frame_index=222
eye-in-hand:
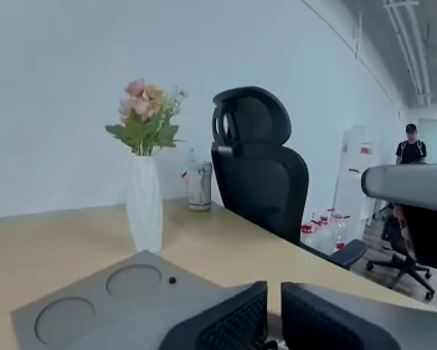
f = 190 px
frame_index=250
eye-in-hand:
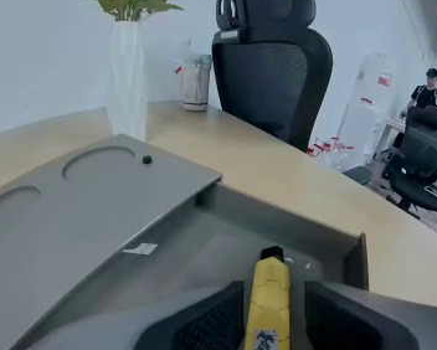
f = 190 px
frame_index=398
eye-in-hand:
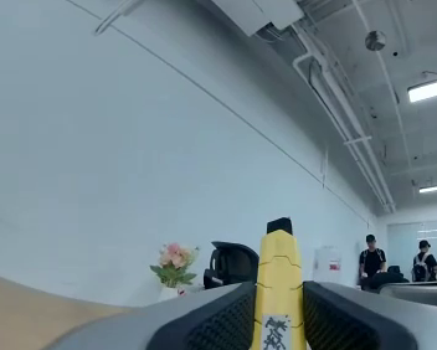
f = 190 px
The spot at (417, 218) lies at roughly 282.9cm from the camera.
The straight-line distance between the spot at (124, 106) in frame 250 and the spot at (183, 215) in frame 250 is 22.8cm.
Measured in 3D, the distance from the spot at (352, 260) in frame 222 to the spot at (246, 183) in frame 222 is 48.2cm.
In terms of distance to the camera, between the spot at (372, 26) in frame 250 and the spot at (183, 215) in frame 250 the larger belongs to the spot at (372, 26) in frame 250.
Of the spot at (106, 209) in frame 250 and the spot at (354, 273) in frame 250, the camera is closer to the spot at (354, 273) in frame 250.
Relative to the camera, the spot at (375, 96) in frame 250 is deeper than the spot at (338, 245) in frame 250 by 98.4cm.
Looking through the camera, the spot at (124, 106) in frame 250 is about 30.5cm away.
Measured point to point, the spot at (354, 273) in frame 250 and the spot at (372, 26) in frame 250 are 195.6cm apart.
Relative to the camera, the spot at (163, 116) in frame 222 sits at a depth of 36.5cm.
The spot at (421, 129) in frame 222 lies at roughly 269.5cm from the camera.
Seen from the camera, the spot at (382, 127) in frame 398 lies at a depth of 261.1cm.
